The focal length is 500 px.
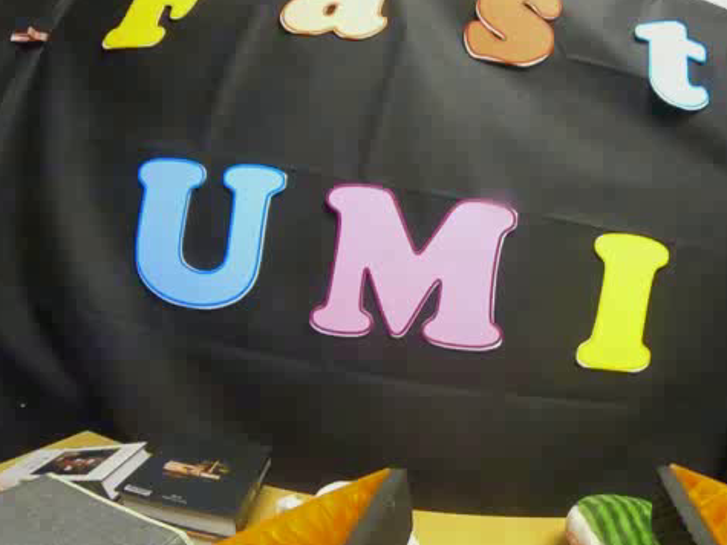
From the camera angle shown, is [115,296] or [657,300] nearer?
[657,300]

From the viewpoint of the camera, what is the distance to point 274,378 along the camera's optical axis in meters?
0.953

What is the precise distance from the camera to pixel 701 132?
899mm

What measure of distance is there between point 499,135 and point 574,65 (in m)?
0.269

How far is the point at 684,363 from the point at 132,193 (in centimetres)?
125.2

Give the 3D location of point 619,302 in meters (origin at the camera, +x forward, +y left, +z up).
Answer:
(0.890, -0.495, -0.070)

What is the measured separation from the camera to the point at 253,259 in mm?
968

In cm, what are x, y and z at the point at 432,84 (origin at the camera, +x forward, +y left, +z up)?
(94.3, -11.5, 42.9)

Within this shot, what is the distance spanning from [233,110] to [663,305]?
1.003 meters

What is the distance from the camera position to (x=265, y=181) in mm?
968

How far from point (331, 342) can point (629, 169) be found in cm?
71.9

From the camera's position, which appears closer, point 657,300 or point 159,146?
point 657,300

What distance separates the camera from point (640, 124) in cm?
91.2

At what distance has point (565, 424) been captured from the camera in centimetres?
88.9

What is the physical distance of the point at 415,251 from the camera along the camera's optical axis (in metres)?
0.932

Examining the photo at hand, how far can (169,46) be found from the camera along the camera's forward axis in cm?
99.8
